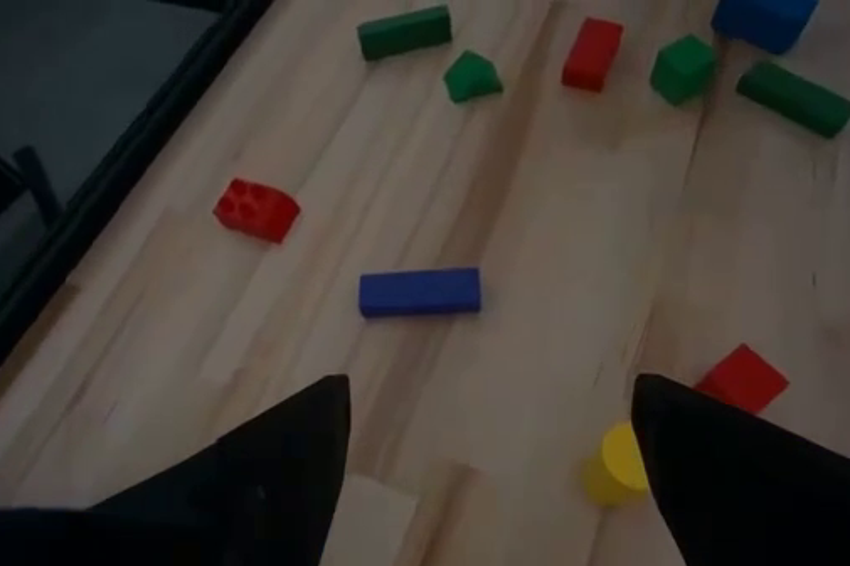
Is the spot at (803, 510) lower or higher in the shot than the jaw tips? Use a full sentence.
In the shot, the spot at (803, 510) appears lower than the jaw tips.
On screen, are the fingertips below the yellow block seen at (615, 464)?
No.
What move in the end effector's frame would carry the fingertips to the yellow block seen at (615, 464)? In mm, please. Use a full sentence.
Using the gripper's own axes, the move from the fingertips to the yellow block seen at (615, 464) is 64 mm to the right, 91 mm down and 105 mm forward.
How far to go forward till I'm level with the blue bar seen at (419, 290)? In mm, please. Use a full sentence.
Ignoring sideways offset, the blue bar seen at (419, 290) is ahead of the fingertips along the approach axis by 221 mm.
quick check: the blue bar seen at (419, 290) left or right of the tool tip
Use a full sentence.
To reach the blue bar seen at (419, 290), the hand has to go left.
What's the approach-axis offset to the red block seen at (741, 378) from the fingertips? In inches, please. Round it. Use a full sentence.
The approach depth from the fingertips to the red block seen at (741, 378) is about 6 in.
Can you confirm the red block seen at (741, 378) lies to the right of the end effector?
Yes.
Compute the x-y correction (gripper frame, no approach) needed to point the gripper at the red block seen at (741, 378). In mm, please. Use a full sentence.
The sideways and vertical offset from the gripper's axis to the red block seen at (741, 378) is 141 mm to the right and 73 mm down.
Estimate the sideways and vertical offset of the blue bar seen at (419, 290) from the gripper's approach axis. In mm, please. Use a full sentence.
The sideways and vertical offset from the gripper's axis to the blue bar seen at (419, 290) is 27 mm to the left and 49 mm down.
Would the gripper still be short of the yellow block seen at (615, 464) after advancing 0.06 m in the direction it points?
Yes.
